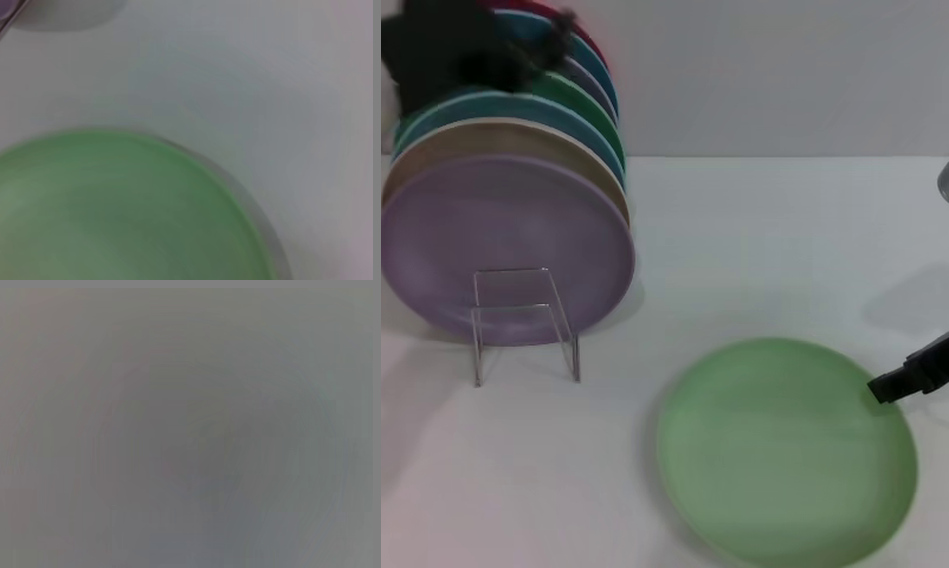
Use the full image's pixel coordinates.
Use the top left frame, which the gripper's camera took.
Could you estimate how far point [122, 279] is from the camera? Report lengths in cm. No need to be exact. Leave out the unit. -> 25
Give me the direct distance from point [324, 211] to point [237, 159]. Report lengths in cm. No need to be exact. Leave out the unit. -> 5
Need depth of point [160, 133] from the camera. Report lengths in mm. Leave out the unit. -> 278
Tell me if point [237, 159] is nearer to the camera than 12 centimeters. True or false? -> false
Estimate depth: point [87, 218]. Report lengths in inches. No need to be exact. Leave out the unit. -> 10
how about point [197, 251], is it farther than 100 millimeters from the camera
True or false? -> true
